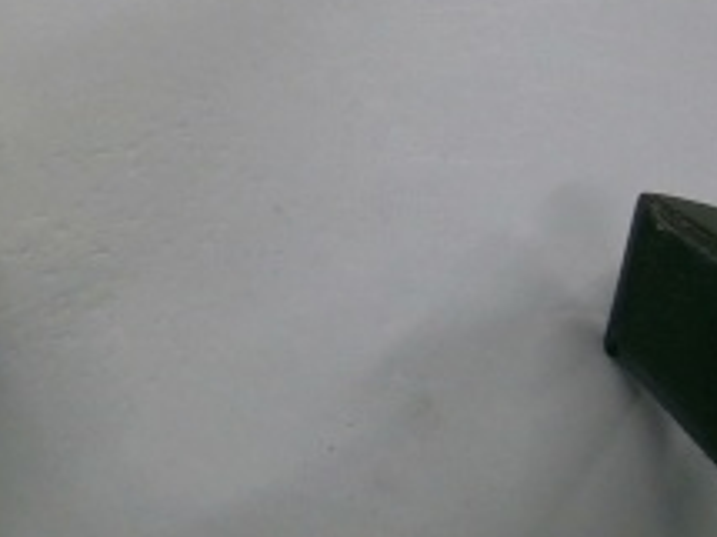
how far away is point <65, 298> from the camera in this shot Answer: Point <65, 298> sits about 95 mm away.
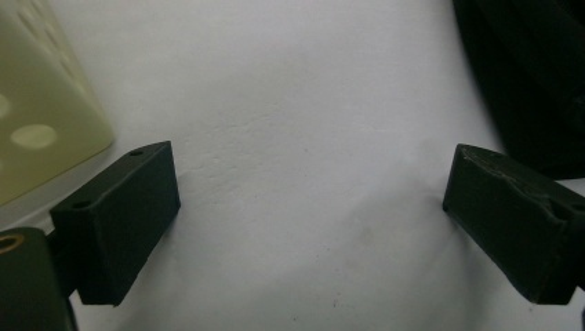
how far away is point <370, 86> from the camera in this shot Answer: Point <370, 86> sits about 120 mm away.
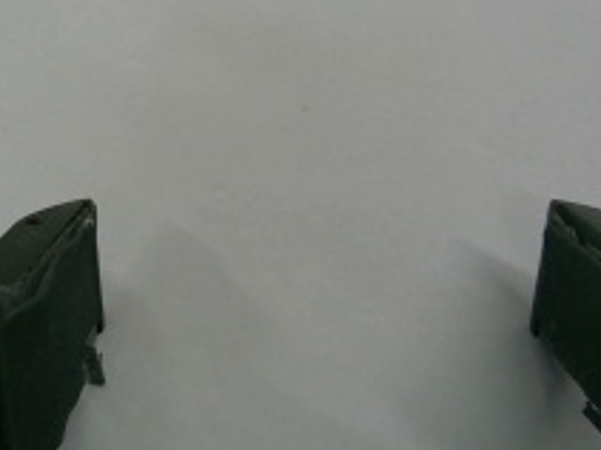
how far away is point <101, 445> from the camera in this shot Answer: Point <101, 445> sits about 111 mm away.
